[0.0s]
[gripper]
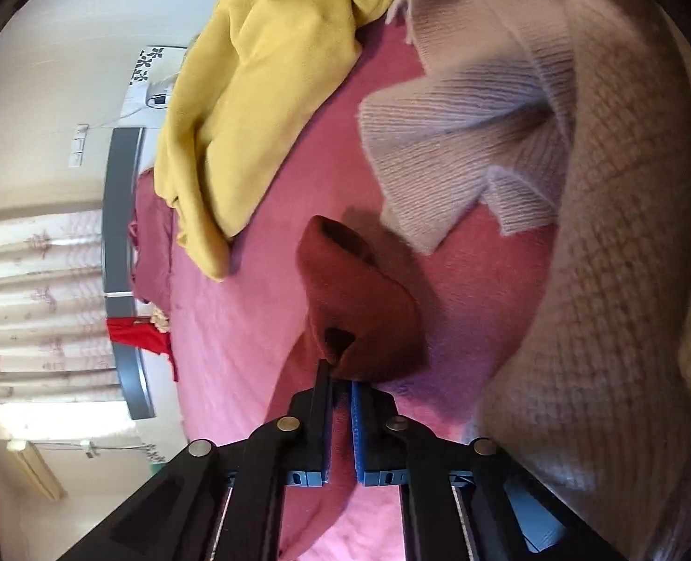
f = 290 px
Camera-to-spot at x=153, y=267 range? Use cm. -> 118.6 cm
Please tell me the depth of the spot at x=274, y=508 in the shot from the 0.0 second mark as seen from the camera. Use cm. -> 4.6 cm
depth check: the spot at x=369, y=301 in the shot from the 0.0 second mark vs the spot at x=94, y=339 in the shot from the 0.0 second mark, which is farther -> The spot at x=94, y=339 in the shot from the 0.0 second mark
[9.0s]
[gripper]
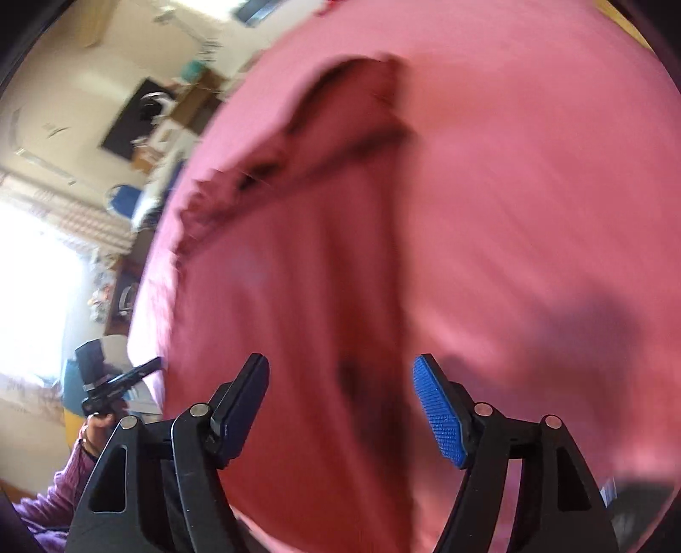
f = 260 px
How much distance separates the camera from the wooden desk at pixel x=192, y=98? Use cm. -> 132.8 cm
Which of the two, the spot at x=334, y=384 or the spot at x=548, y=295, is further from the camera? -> The spot at x=334, y=384
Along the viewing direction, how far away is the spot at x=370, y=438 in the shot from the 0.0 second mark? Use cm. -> 7.2 cm
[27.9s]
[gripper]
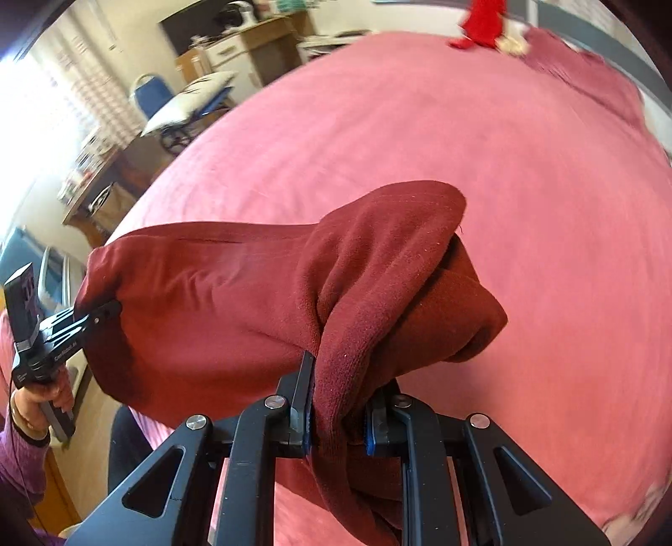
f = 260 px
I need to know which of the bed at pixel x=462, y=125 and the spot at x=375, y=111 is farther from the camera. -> The spot at x=375, y=111
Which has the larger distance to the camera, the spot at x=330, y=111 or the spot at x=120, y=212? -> The spot at x=120, y=212
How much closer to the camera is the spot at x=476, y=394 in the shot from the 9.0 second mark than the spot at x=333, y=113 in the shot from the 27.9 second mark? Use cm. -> 53.0 cm
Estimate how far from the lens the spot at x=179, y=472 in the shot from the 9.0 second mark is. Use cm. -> 4.3 cm
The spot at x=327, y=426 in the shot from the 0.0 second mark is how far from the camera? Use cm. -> 7.9 cm
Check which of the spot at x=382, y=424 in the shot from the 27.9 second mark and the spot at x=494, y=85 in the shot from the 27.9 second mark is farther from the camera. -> The spot at x=494, y=85 in the shot from the 27.9 second mark
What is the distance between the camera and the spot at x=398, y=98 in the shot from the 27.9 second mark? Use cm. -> 63.0 cm
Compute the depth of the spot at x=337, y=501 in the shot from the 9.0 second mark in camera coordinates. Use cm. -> 13.4 cm
